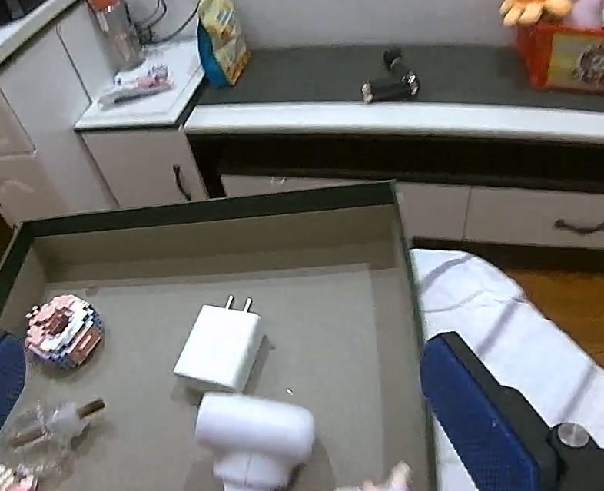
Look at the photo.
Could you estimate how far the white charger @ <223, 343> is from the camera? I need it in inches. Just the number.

10.8

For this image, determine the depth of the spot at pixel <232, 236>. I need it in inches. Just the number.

12.8

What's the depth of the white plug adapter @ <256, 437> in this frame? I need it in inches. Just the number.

8.1

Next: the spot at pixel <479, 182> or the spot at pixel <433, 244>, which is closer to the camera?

spot at pixel <479, 182>

